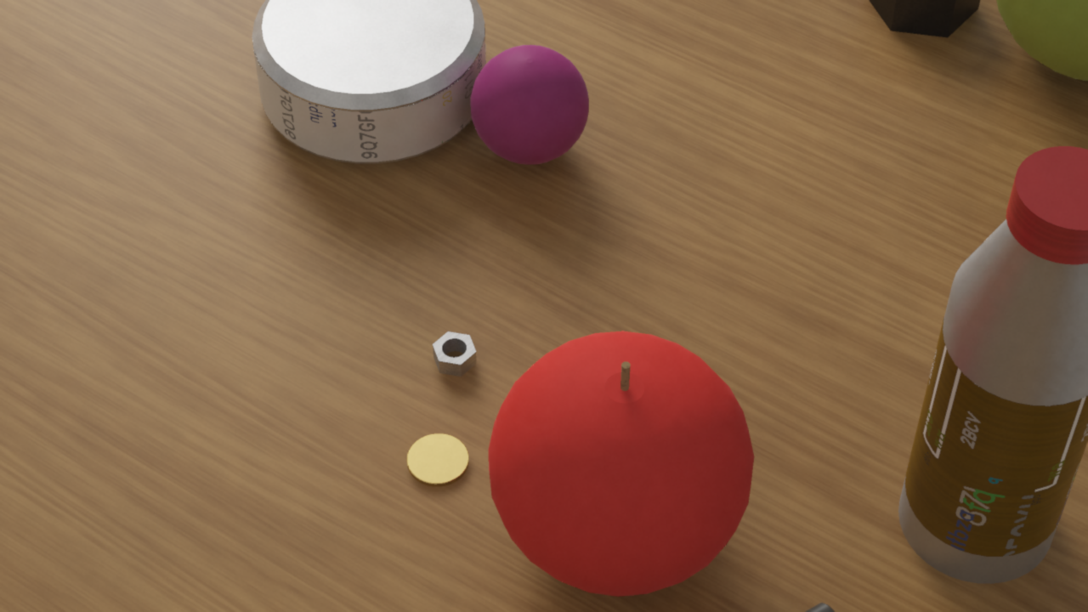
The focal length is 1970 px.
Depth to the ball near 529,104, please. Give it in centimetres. It's roughly 68.8 cm from the lens.
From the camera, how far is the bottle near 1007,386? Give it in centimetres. Roughly 53.3 cm from the viewpoint.
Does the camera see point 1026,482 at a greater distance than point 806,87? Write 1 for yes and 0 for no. 0
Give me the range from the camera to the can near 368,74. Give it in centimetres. I'd say 70.0 cm.
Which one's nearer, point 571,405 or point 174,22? Point 571,405, I think.
